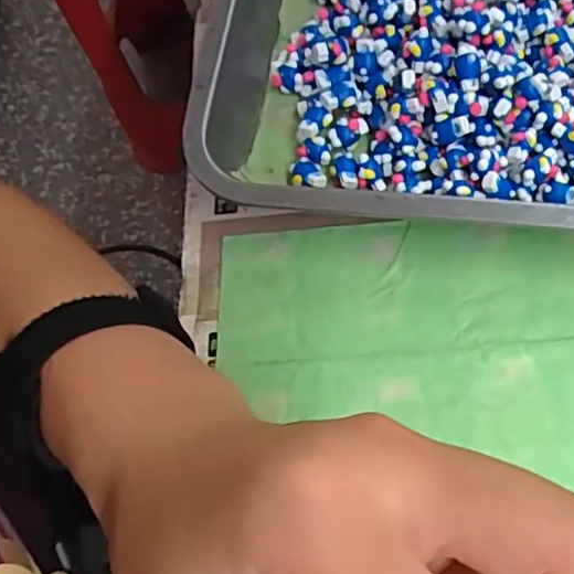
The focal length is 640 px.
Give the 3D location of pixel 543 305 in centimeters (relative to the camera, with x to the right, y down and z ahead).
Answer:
(12.6, 0.9, 29.8)

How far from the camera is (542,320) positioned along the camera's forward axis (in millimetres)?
294

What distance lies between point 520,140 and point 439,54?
0.065 metres

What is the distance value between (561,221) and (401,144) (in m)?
0.097

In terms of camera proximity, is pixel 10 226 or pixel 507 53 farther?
pixel 507 53

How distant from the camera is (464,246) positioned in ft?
1.053

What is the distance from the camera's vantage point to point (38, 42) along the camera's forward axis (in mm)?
1771

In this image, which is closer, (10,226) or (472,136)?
(10,226)

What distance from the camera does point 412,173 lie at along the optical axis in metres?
0.330

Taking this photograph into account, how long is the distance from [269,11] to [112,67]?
34.77 inches

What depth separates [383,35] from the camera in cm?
35.1

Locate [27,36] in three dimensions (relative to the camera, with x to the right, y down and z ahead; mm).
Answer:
(-643, -641, 1799)

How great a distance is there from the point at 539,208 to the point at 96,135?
1.468m

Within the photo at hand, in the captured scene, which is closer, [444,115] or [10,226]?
[10,226]

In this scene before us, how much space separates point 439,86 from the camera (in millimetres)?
319

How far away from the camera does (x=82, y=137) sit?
1.640 metres

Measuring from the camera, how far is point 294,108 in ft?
1.227

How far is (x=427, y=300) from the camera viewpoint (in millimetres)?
315

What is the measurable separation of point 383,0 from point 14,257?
224mm

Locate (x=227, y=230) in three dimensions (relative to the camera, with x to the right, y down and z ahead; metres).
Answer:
(-0.029, -0.031, 0.362)
